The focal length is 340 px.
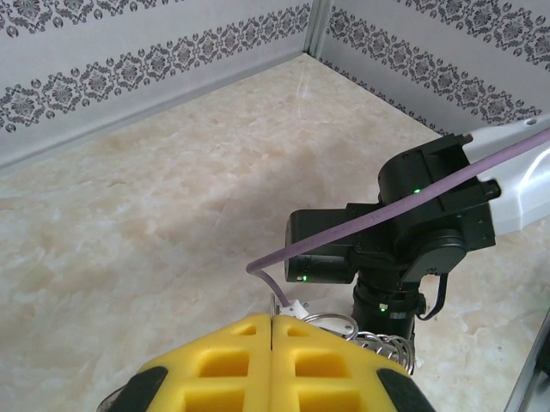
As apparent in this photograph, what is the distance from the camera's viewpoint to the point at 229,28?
70.9cm

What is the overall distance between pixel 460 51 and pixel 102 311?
802mm

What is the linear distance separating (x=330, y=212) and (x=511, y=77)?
61.4 cm

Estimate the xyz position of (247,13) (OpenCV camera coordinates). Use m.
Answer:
(-0.047, -0.418, 0.717)

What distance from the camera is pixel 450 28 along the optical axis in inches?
26.90

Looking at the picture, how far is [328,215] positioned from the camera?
0.283m

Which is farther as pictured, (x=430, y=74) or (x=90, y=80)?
(x=430, y=74)

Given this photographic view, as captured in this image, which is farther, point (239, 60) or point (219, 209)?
point (239, 60)

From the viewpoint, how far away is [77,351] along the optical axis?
380mm

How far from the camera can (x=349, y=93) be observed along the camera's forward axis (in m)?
0.787

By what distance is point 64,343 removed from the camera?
384 mm

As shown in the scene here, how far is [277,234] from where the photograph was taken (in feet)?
1.690

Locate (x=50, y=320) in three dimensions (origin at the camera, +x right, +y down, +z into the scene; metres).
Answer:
(-0.260, 0.133, 0.397)

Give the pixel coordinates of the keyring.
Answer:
(378,336)

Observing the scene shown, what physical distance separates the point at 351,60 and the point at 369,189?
450 millimetres

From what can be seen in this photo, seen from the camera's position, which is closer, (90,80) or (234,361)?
(234,361)

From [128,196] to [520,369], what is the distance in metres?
0.597

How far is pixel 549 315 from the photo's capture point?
1.597ft
